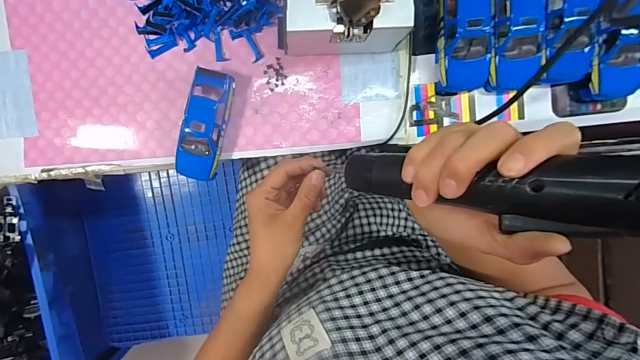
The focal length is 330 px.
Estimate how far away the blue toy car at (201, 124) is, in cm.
40.0
